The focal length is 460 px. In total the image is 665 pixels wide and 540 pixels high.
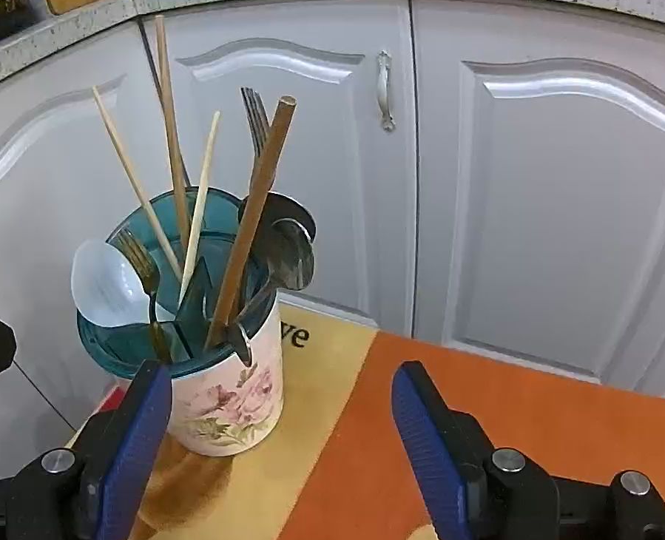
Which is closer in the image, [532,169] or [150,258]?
[150,258]

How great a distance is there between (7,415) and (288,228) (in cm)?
67.0

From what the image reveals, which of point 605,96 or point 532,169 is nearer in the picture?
point 605,96

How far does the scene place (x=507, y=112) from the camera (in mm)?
500

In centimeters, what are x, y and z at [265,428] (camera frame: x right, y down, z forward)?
(-4.3, 10.7, 29.3)

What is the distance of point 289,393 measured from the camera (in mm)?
325

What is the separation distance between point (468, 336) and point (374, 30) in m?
0.53

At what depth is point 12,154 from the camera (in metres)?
0.49

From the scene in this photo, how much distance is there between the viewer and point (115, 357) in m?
0.22

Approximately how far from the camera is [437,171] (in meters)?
0.60

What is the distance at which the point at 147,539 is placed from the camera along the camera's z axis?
240 mm

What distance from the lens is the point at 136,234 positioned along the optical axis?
0.27 meters

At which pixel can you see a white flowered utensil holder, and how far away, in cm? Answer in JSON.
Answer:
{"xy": [230, 407], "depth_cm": 24.3}

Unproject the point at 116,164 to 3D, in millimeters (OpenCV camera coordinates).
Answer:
(-352, -173, 674)

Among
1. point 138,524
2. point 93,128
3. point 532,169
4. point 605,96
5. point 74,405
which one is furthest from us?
point 74,405

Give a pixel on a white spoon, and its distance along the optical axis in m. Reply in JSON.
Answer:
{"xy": [104, 281], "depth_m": 0.250}

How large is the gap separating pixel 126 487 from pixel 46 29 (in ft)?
2.06

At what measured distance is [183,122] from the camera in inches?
29.24

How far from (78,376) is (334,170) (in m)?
0.56

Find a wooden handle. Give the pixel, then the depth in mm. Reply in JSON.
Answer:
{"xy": [263, 189], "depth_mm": 148}
